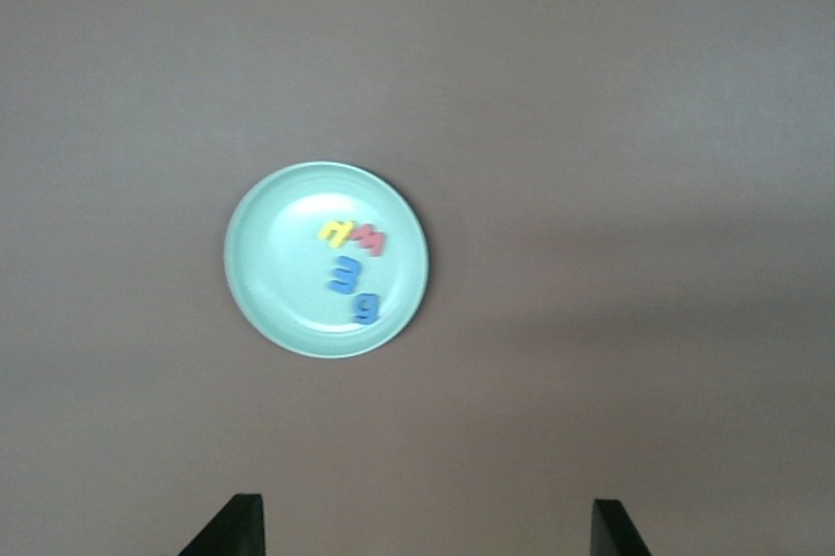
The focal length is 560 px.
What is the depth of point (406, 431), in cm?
63.2
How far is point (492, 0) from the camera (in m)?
0.53
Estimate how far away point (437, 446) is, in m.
0.64
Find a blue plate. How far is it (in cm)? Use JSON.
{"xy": [324, 249], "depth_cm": 57.2}
